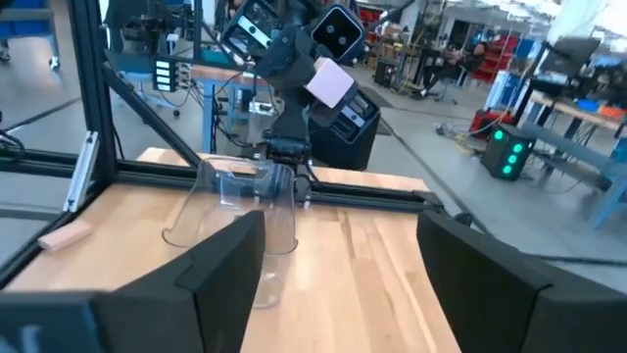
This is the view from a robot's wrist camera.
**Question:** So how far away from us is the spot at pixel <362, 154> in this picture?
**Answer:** 268 centimeters

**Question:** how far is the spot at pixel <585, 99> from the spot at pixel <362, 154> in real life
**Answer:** 269 centimeters

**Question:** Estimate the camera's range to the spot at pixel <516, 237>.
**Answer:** 236 centimeters

